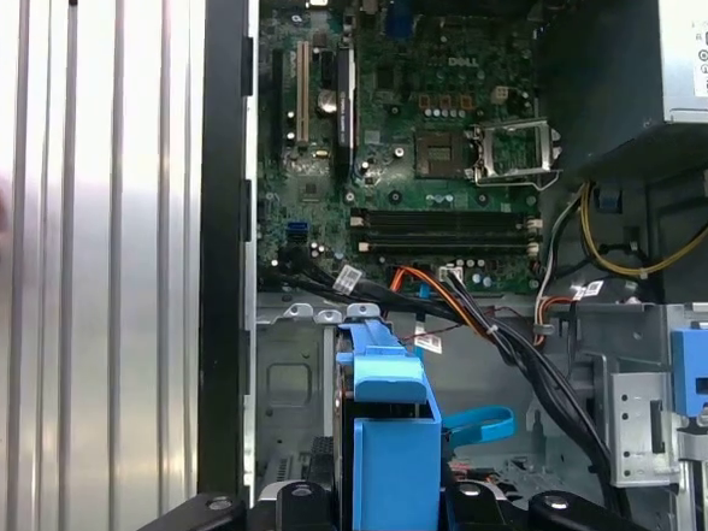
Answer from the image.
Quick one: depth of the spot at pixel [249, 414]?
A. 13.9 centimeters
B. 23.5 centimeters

B

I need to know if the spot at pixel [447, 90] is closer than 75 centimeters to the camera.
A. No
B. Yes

B

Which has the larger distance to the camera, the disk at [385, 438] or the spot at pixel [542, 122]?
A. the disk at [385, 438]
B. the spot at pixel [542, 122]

B

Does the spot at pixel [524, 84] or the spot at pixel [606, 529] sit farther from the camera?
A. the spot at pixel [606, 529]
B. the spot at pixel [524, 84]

B

